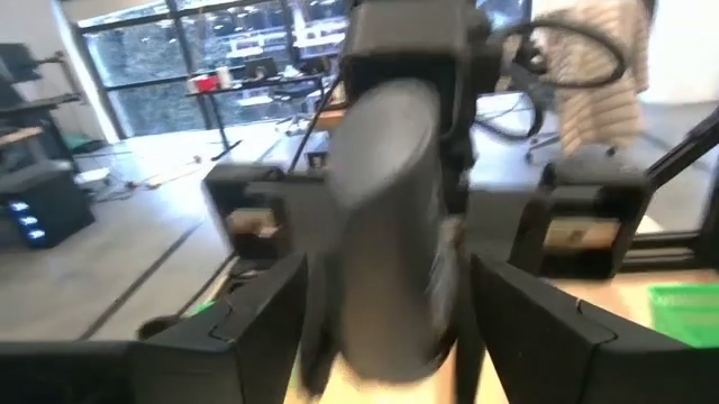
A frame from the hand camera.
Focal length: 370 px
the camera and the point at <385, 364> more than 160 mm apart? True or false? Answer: False
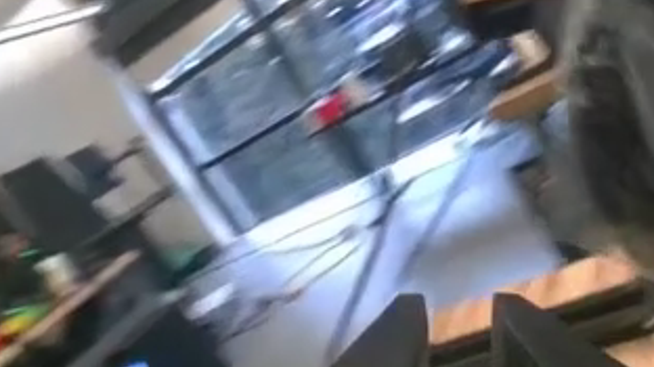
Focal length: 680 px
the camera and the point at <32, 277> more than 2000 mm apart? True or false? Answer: True
